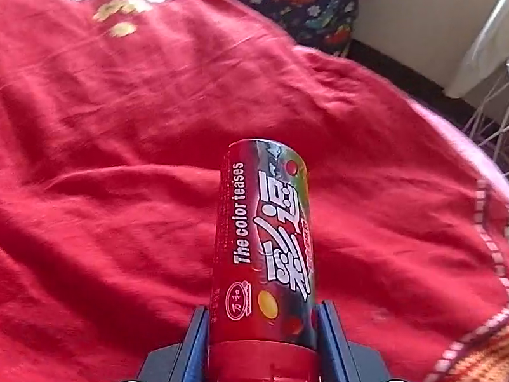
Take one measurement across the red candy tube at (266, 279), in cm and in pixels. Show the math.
Real span ≈ 2.9 cm
Endpoints: (213, 276), (313, 283)
Apparent span = sqrt((313 - 213)^2 + (283 - 276)^2) = 100 px
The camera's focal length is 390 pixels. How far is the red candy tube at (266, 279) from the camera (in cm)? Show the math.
Distance from the camera = focal length * real span / apparent span = 390 * 2.9 / 100 = 11.3 cm
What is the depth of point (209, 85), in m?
0.21
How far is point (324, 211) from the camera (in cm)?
19.6
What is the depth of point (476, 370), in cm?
15.8
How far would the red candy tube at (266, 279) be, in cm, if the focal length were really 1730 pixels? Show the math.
Distance from the camera = focal length * real span / apparent span = 1730 * 2.9 / 100 = 50.2 cm
